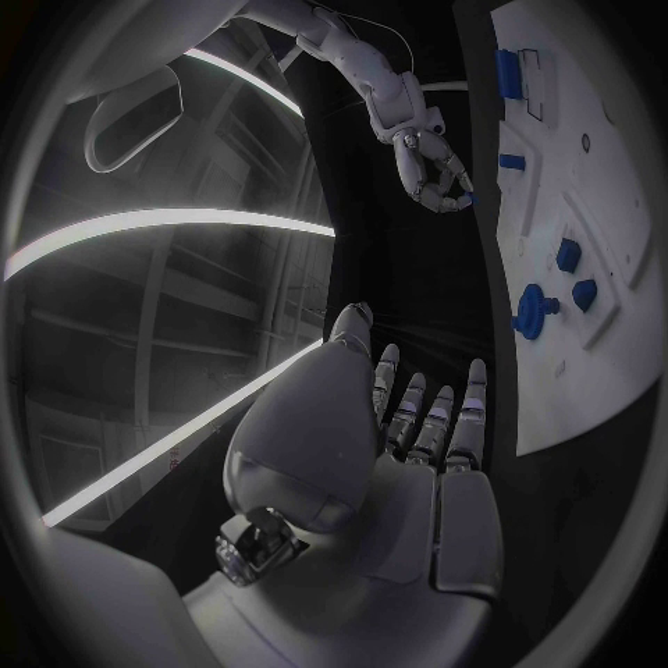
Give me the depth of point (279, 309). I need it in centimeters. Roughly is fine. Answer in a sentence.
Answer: Measured from the camera, point (279, 309) is 222 cm away.
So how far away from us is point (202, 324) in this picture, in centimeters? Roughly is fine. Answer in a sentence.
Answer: The distance from the camera to point (202, 324) is 188 cm.
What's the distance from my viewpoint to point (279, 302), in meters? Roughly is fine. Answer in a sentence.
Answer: Point (279, 302) lies at roughly 2.23 m from the camera.
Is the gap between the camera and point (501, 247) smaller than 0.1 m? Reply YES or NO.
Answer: NO
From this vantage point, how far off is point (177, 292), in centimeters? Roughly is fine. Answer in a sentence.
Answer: Measured from the camera, point (177, 292) is 153 cm away.
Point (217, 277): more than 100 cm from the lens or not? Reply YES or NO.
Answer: YES
